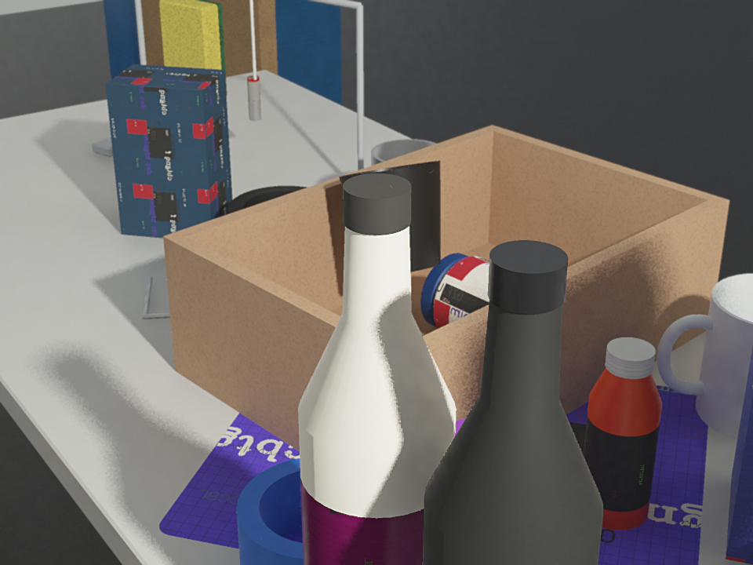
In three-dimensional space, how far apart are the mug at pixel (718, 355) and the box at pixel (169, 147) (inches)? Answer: I'd say 22.2 in.
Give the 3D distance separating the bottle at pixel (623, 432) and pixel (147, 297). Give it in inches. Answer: Somewhere around 19.5 in.
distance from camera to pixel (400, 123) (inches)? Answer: 147.9 in.
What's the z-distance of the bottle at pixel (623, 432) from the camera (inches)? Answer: Somewhere near 29.3 in.
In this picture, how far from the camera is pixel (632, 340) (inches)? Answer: 29.6 in, roughly.
